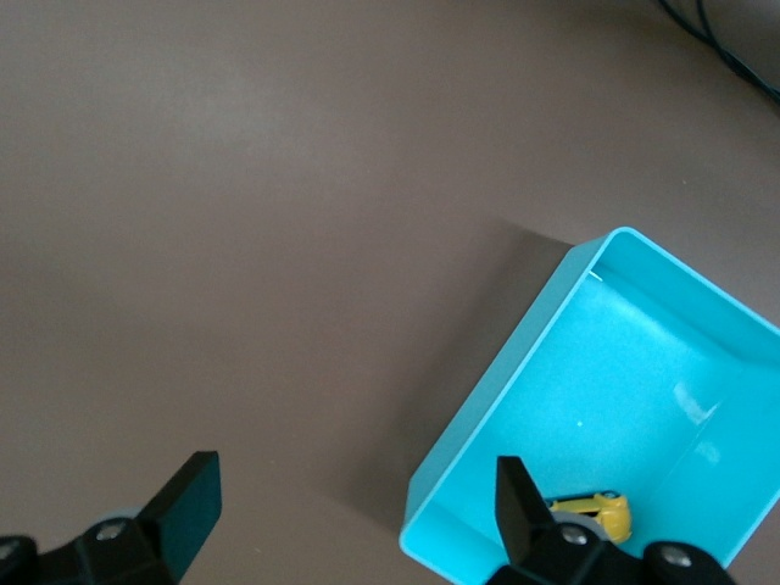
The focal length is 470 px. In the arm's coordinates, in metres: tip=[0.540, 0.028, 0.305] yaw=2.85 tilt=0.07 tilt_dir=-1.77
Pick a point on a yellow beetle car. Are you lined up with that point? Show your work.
Yellow beetle car: at (605, 506)
Where the gripper would land: (381, 339)
Offset right in the picture ≈ 0.218 m
Offset up in the picture ≈ -0.164 m
Picture right, in the arm's axes = (cos(yaw), sin(yaw)) = (cos(2.85), sin(2.85)) = (-0.958, 0.287)
Picture up, in the arm's axes = (-sin(yaw), cos(yaw)) = (-0.287, -0.958)
Move = offset right × picture right + offset up × picture up = 0.218 × (-0.958, 0.287) + (-0.164) × (-0.287, -0.958) = (-0.162, 0.220) m
Goal = tip + move = (0.540, 0.028) + (-0.162, 0.220) = (0.378, 0.248) m
Length of the move = √((-0.162)² + 0.220²) = 0.273 m
Lined up (within 0.02 m)? 0.273 ≥ 0.02, so no
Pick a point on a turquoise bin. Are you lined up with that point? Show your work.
Turquoise bin: at (631, 384)
Where the gripper would land: (381, 339)
Offset right in the picture ≈ 0.256 m
Offset up in the picture ≈ -0.049 m
Picture right, in the arm's axes = (cos(yaw), sin(yaw)) = (cos(2.85), sin(2.85)) = (-0.958, 0.287)
Picture up, in the arm's axes = (-sin(yaw), cos(yaw)) = (-0.287, -0.958)
Move = offset right × picture right + offset up × picture up = 0.256 × (-0.958, 0.287) + (-0.049) × (-0.287, -0.958) = (-0.231, 0.120) m
Goal = tip + move = (0.540, 0.028) + (-0.231, 0.120) = (0.309, 0.148) m
Length of the move = √((-0.231)² + 0.120²) = 0.260 m
Lined up (within 0.02 m)? 0.260 ≥ 0.02, so no
